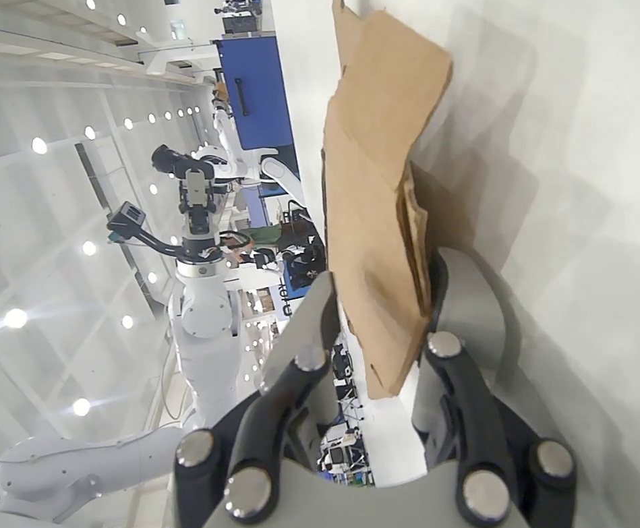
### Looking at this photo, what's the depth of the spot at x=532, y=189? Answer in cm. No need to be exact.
Roughly 7 centimeters

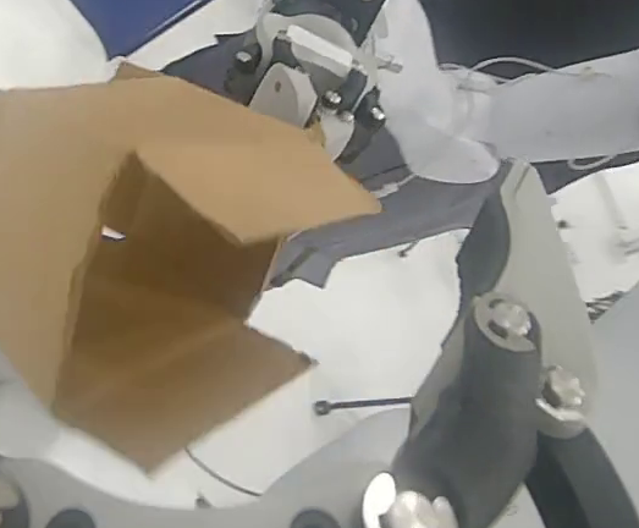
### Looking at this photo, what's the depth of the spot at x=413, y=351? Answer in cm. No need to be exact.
Roughly 358 centimeters

